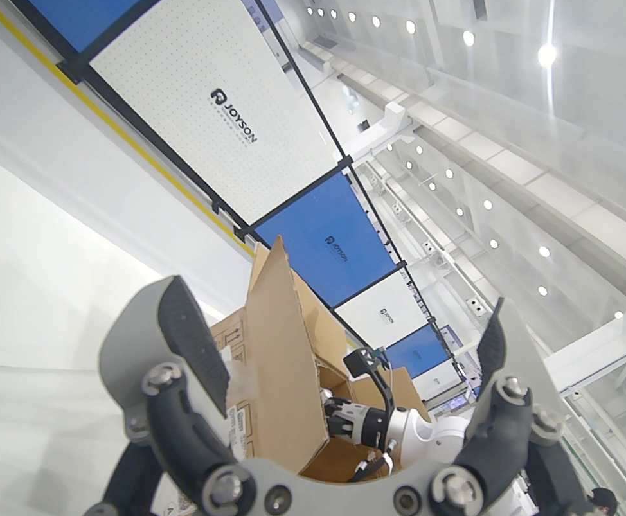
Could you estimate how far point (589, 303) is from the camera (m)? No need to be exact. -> 4.61 m
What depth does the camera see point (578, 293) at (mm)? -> 4774 mm
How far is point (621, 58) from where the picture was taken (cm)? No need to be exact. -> 303 cm
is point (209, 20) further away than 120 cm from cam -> Yep
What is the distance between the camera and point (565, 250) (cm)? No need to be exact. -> 470 cm
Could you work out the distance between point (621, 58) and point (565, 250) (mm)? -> 2846 mm
